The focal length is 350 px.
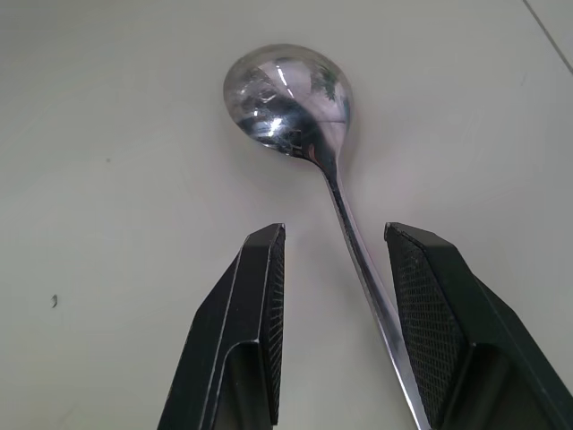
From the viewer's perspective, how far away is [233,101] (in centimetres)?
12.5

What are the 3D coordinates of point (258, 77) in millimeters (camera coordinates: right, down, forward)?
(-8, -48, 123)

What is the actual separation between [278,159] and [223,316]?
3.20 inches

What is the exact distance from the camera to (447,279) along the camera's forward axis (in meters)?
0.067

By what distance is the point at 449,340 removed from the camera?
0.202ft

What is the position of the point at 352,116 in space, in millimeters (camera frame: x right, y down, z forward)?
(27, -37, 133)

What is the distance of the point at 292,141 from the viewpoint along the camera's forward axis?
4.79 inches

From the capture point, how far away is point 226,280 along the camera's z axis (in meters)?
0.070

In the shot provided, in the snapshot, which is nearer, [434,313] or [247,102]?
[434,313]

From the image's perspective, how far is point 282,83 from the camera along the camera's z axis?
4.83 inches

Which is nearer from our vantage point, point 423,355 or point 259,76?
point 423,355

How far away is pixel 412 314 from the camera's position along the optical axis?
0.264 feet

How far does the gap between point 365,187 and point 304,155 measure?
0.092 ft

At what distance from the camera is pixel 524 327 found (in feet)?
0.199

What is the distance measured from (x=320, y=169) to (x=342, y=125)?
0.059 feet

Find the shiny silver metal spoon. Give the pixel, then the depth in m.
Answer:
[295,99], 0.122 m

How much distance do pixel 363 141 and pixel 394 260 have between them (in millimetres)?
60
